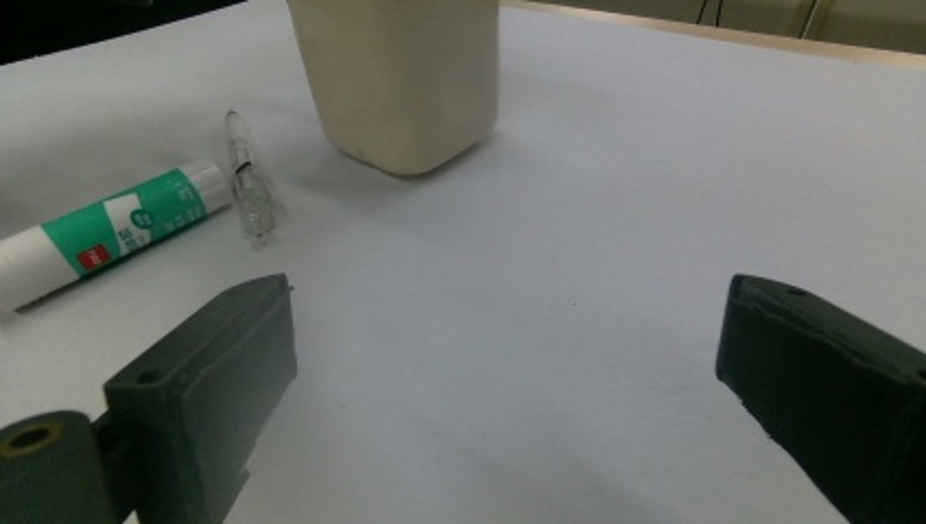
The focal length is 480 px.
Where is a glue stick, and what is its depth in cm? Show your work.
Position in the image: (62, 249)
Edges: (94, 204), (119, 257)
Size in the image = sqrt((119 - 94)^2 + (257 - 204)^2) = 59 px
Real size ≈ 2.4 cm
Depth = focal length * real size / size in the image = 480 * 2.4 / 59 = 19.5 cm
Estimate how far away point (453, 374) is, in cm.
15.6
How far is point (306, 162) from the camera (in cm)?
26.5
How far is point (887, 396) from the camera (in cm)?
6.1
